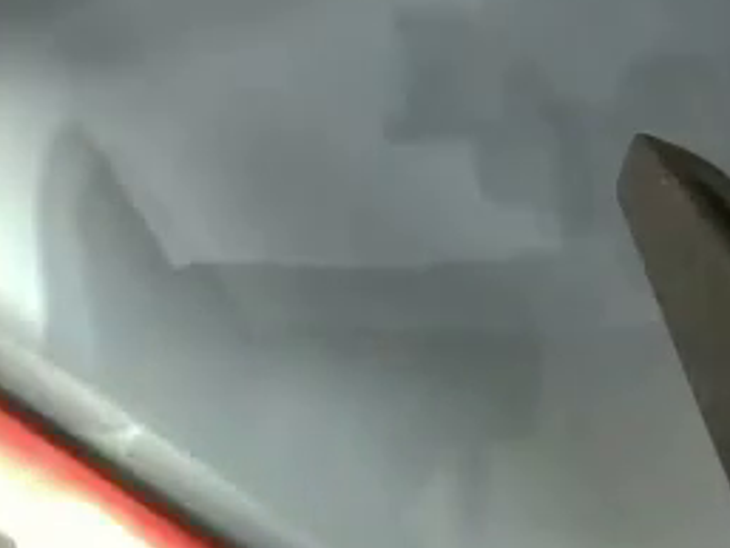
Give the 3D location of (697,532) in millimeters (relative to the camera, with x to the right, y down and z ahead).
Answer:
(57, 45, 183)

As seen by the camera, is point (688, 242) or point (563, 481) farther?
point (563, 481)

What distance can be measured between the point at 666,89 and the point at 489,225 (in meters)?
0.044

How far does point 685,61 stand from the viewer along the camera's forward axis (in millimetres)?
188

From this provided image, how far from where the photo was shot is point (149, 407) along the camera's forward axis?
164mm

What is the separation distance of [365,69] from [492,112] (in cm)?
2.5

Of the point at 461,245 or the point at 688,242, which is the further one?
the point at 461,245

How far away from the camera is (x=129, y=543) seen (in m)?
0.168

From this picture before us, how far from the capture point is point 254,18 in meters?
0.171

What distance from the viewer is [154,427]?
0.538 feet

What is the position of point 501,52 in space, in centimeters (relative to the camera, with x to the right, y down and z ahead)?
(2.5, -4.2, 18.1)

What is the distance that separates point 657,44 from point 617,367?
0.062m

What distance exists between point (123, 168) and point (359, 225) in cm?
4.5

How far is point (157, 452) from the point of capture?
16.4 cm

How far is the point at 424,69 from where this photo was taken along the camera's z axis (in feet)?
0.583

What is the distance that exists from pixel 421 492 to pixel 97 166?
0.271 ft

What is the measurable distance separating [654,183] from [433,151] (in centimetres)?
5.9

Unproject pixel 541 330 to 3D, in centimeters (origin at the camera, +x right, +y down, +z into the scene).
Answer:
(3.1, 1.0, 18.0)

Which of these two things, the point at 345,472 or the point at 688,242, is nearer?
the point at 688,242

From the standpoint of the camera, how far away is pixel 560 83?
0.600ft

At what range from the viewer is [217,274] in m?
0.168
